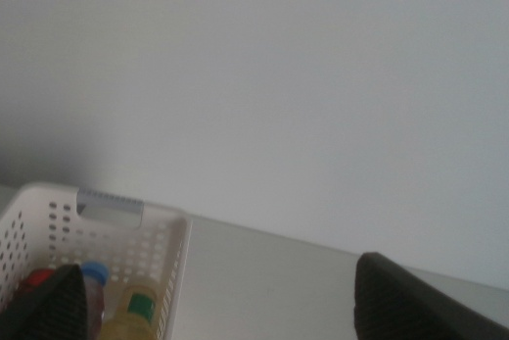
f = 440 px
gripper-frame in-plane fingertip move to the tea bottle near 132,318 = 8.5 centimeters left, then 23.6 centimeters down
